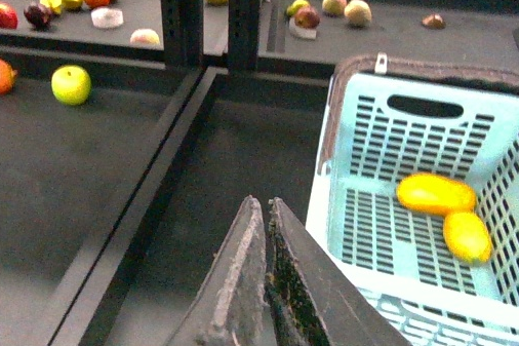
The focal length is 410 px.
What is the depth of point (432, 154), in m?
0.64
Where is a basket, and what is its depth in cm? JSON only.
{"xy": [359, 180], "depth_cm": 69.8}
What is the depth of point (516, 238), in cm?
51.7
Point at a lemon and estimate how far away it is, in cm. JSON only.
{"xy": [466, 235], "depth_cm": 55.8}
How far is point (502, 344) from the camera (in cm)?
35.1
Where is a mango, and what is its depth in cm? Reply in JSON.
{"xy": [436, 192], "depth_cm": 62.1}
